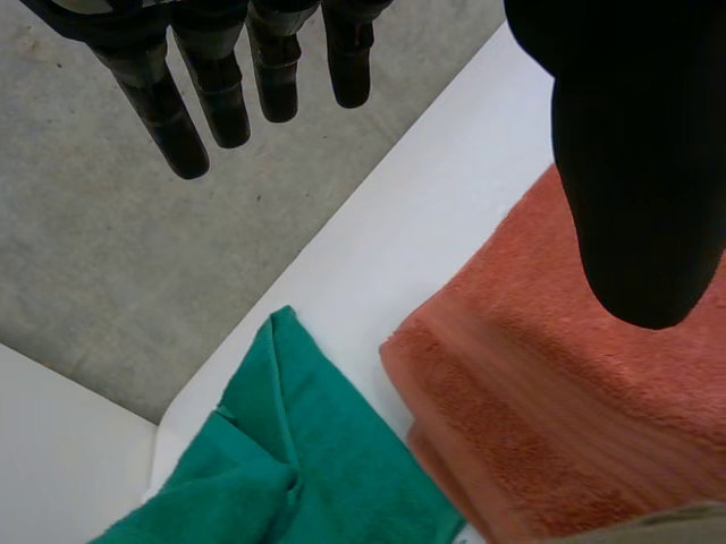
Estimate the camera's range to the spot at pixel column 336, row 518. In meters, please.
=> ~0.262m
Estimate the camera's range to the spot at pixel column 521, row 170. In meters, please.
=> ~0.374m
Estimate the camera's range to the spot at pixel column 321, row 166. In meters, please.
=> ~0.657m
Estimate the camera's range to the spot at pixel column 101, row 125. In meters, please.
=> ~0.553m
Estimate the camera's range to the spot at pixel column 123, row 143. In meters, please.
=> ~0.565m
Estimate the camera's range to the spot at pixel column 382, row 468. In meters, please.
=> ~0.260m
